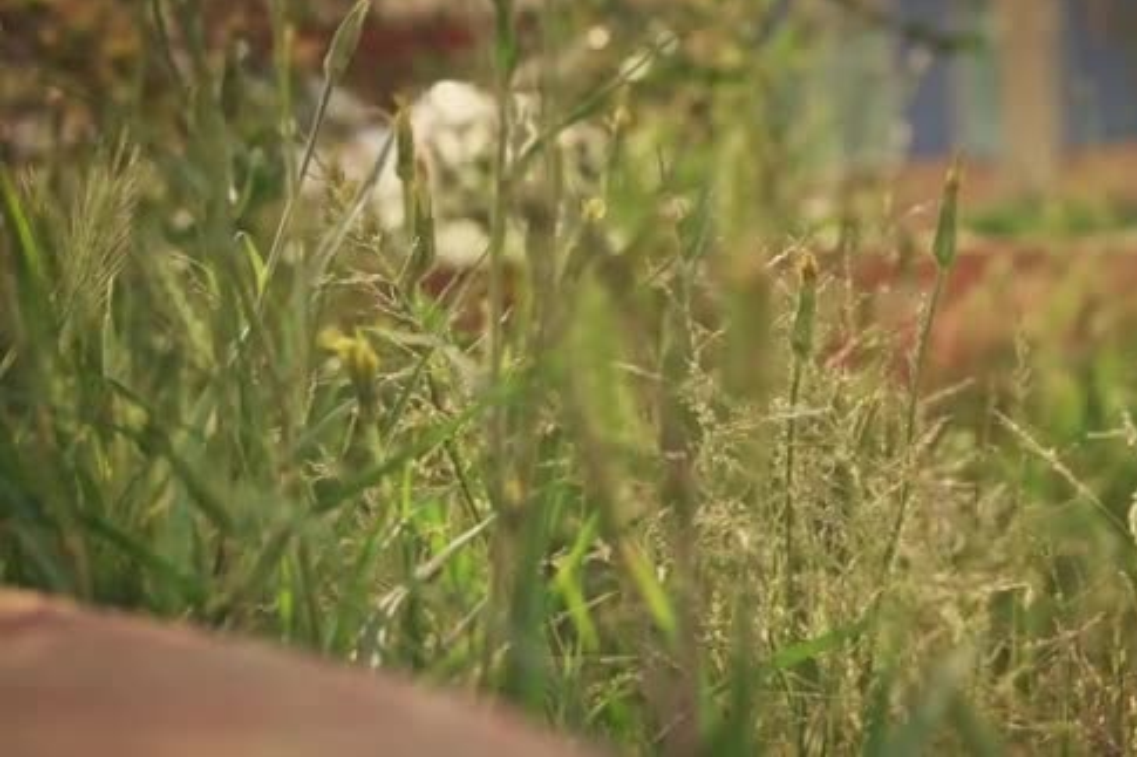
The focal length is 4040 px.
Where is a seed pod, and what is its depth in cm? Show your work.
Location: (420, 223)
Opposite edges: (420, 162), (423, 275)
Size in the image = √((423 - 420)² + (275 - 162)²) = 113 px
True size ≈ 3.5 cm
Distance = focal length · true size / size in the image = 4040 · 3.5 / 113 = 125.1 cm
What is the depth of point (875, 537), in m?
1.29
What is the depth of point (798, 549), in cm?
129.8
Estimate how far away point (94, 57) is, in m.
1.59
